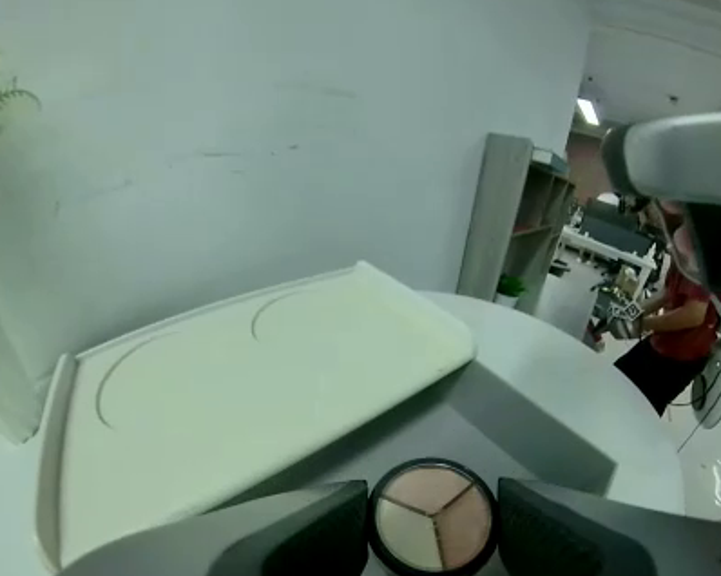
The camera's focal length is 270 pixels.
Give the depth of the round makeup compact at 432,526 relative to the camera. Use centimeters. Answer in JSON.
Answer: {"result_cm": 7.7}
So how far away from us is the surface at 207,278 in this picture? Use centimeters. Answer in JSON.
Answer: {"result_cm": 37.6}
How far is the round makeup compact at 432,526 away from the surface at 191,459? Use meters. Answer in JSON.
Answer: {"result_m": 0.105}
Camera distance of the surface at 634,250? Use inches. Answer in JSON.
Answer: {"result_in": 91.0}
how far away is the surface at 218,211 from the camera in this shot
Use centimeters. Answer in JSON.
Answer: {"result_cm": 36.0}
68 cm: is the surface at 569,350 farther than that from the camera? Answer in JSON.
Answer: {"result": false}
